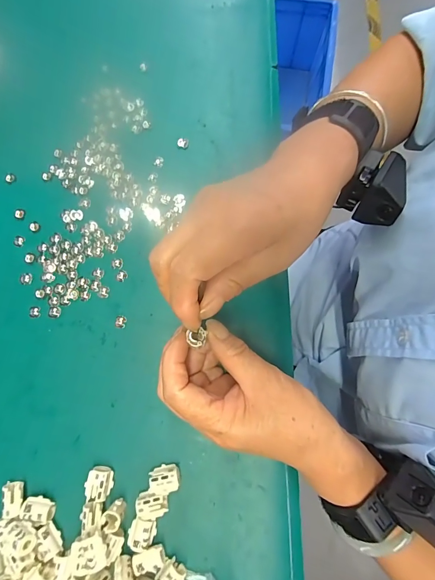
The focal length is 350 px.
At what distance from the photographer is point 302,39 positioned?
1.066m

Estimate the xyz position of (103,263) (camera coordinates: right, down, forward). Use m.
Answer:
(-0.100, -0.023, 0.304)

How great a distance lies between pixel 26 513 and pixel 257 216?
0.275 m

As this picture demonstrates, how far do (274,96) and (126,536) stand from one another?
0.394 meters

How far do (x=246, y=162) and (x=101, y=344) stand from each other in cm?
20.5

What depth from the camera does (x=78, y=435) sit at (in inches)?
11.04

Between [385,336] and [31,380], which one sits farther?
[31,380]

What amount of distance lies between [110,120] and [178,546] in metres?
0.366

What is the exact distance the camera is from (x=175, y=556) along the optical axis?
26.2 centimetres

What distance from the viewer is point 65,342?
0.959 feet

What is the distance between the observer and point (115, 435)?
0.280m

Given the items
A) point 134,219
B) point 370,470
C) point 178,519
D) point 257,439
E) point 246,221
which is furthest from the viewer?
point 134,219

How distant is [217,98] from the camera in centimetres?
32.3

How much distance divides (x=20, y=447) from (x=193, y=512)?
0.491 ft

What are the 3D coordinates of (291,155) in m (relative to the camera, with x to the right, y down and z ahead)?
(0.047, -0.086, 0.221)

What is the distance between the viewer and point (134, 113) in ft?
1.060

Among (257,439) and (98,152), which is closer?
(257,439)

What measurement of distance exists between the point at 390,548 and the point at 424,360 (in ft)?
0.451

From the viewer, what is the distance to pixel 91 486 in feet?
0.856

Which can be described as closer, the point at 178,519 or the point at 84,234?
the point at 178,519

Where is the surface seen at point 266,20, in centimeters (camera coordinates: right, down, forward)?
(4.9, -27.0, 34.6)

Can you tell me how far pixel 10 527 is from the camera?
0.256 m

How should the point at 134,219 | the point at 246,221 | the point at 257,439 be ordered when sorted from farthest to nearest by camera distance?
the point at 134,219 > the point at 257,439 > the point at 246,221
